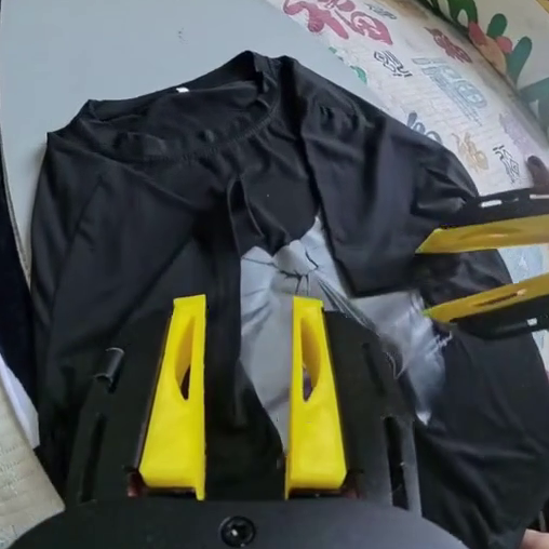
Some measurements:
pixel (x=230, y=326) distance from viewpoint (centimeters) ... 21.7
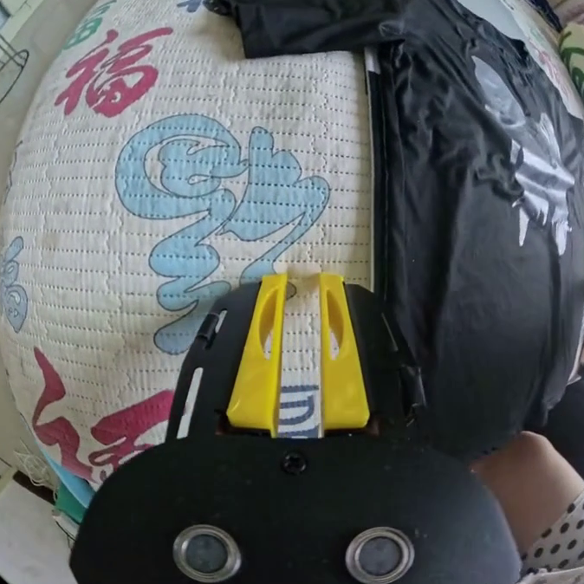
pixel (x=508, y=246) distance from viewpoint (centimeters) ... 17.5
